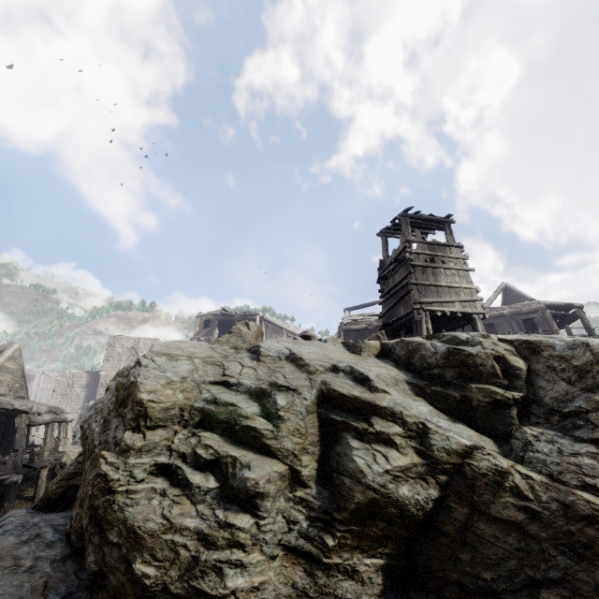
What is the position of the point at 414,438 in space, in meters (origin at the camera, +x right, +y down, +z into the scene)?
(1.71, 2.07, 4.46)

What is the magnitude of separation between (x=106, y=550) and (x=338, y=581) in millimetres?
2999

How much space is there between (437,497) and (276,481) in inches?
90.7

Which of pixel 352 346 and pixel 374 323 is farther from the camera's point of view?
pixel 374 323

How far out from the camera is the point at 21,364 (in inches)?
730

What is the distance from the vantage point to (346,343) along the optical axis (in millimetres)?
7059

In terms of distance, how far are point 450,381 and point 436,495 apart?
1.94 metres

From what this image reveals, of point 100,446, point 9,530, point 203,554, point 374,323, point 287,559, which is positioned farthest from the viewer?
point 374,323

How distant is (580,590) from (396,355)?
385 cm

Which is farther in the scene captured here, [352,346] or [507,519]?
[352,346]

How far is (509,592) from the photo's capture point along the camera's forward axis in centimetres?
373

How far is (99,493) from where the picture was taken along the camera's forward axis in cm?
395

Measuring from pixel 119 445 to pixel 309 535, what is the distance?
2929 millimetres

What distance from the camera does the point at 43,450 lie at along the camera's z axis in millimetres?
16094

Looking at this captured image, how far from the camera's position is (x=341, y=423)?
4668mm

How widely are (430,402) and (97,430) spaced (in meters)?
5.84

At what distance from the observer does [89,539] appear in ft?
13.3

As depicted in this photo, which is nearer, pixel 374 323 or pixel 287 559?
pixel 287 559

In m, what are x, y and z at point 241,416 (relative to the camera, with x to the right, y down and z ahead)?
(-0.89, 1.77, 4.54)

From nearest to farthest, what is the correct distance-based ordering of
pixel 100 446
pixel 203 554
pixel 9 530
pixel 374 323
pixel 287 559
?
pixel 203 554, pixel 287 559, pixel 100 446, pixel 9 530, pixel 374 323

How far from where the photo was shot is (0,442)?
53.0 feet

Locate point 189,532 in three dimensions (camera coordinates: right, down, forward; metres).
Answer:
(-1.36, 2.88, 3.70)

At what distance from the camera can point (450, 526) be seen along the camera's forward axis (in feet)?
13.6
